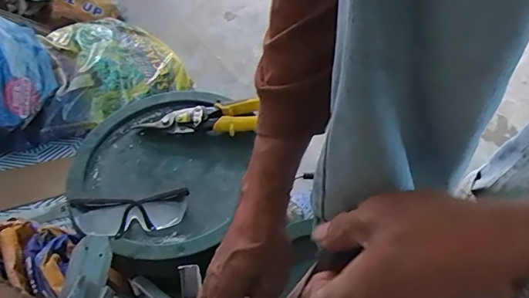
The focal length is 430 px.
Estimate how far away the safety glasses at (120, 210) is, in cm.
57.2
